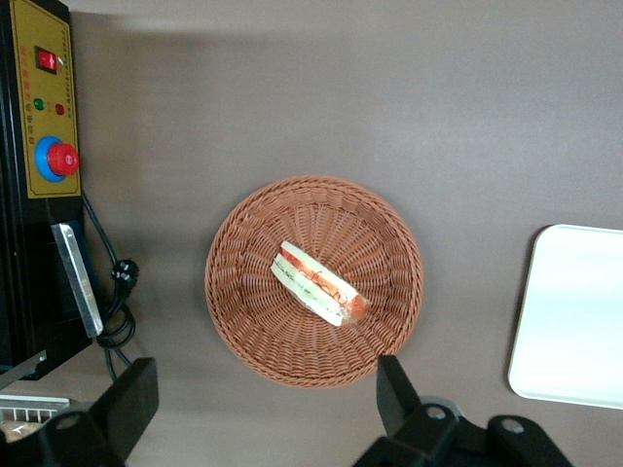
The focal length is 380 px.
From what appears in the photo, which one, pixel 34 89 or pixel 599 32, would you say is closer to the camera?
pixel 34 89

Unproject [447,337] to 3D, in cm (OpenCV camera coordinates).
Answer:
(20.0, 14.9, 56.6)

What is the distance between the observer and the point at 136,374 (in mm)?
129

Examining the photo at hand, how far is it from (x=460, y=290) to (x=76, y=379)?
2.027 ft

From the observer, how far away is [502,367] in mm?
569

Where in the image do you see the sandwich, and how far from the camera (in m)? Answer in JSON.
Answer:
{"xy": [319, 284], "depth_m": 0.476}

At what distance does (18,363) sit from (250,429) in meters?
0.334

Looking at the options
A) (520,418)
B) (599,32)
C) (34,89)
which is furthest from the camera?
(599,32)

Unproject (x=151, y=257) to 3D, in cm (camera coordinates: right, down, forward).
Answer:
(-24.6, 2.9, 56.9)

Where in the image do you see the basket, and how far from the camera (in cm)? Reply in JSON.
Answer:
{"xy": [246, 321], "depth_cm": 55.6}

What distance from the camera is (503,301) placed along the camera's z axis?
55.5cm

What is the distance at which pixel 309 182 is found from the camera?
1.620 ft

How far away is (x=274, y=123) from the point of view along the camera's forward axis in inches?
21.04

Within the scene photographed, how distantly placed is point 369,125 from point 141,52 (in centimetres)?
33.7

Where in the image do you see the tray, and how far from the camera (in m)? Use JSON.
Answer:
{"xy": [569, 310], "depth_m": 0.550}

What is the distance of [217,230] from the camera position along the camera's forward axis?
559 mm

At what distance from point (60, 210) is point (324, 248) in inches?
14.22

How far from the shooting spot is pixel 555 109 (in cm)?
51.6

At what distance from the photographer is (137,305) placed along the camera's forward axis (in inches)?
22.85

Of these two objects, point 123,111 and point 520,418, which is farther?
point 123,111
